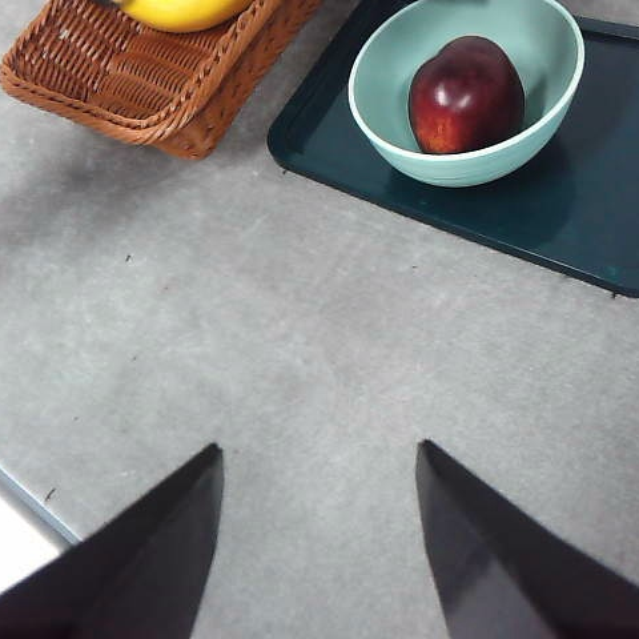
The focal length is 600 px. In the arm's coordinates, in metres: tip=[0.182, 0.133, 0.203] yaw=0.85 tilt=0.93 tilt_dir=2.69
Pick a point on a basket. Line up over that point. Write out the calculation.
Basket: at (141, 93)
Spot straight below the gripper: (451, 568)
Offset right in the picture ≈ -0.195 m
Offset up in the picture ≈ 0.344 m
Picture right, in the arm's axes = (cos(yaw), sin(yaw)) = (cos(0.85), sin(0.85)) = (0.660, 0.751)
Picture up, in the arm's axes = (-sin(yaw), cos(yaw)) = (-0.751, 0.660)
Move = offset right * picture right + offset up * picture up = -0.195 * (0.660, 0.751) + 0.344 * (-0.751, 0.660) = (-0.387, 0.081) m
Target = tip + move = (0.182, 0.133) + (-0.387, 0.081) = (-0.205, 0.214) m
Distance to move = sqrt((-0.387)^2 + 0.081^2) = 0.395 m
Lined up before moving (within 0.02 m)? 0.395 >= 0.02, so no
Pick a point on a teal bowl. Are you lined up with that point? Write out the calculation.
Teal bowl: at (538, 33)
Spot straight below the gripper: (451, 568)
Offset right in the picture ≈ 0.082 m
Offset up in the picture ≈ 0.261 m
Picture right, in the arm's axes = (cos(yaw), sin(yaw)) = (cos(0.85), sin(0.85)) = (0.660, 0.751)
Picture up, in the arm's axes = (-sin(yaw), cos(yaw)) = (-0.751, 0.660)
Move = offset right * picture right + offset up * picture up = 0.082 * (0.660, 0.751) + 0.261 * (-0.751, 0.660) = (-0.142, 0.234) m
Target = tip + move = (0.182, 0.133) + (-0.142, 0.234) = (0.040, 0.367) m
Distance to move = sqrt((-0.142)^2 + 0.234^2) = 0.274 m
Lined up (within 0.02 m)? 0.274 >= 0.02, so no
